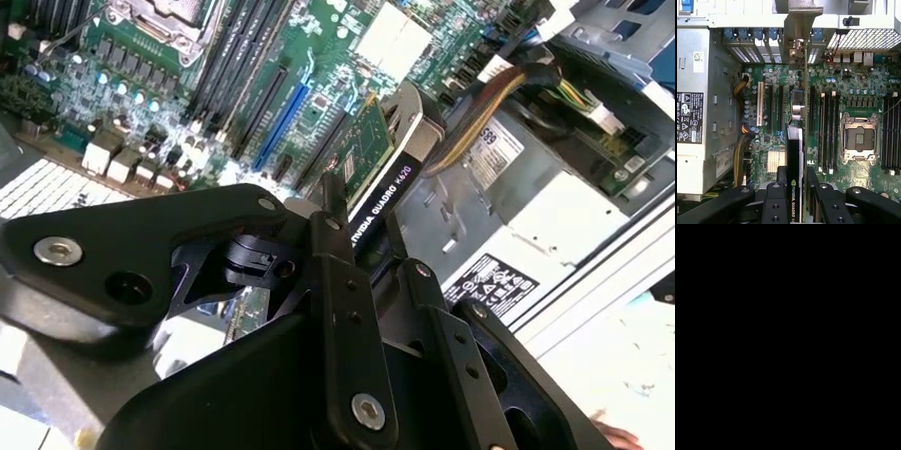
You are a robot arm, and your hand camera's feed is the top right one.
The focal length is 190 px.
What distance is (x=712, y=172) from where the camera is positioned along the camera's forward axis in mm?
260

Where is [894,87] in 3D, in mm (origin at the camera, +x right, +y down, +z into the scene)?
(204, -47, 372)

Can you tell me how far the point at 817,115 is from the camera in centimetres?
37.4

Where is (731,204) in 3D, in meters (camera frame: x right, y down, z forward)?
(-0.029, 0.047, 0.093)

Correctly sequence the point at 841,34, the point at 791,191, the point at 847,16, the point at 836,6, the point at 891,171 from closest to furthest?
the point at 791,191 → the point at 847,16 → the point at 841,34 → the point at 891,171 → the point at 836,6

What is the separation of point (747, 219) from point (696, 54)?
20.9 cm

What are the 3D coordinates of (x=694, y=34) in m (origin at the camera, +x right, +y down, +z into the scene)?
(-0.118, -0.097, 0.231)

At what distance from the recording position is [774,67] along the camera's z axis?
37.4 centimetres

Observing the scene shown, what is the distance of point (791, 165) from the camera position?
0.435 feet

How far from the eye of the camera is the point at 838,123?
1.220 ft

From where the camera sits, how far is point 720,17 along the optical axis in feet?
0.747

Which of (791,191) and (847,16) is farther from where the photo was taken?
(847,16)

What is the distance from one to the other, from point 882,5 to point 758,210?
0.452 metres

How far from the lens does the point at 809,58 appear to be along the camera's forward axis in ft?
1.080

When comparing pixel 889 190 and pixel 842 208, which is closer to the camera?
pixel 842 208

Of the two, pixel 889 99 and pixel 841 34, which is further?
pixel 889 99

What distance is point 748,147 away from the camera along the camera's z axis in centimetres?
37.5

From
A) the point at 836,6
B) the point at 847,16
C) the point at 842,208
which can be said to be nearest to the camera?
the point at 842,208

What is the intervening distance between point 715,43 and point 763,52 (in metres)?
0.083

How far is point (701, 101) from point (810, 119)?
203mm

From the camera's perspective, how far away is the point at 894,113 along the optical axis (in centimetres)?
37.0

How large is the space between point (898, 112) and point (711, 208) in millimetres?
380

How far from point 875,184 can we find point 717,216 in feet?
1.191
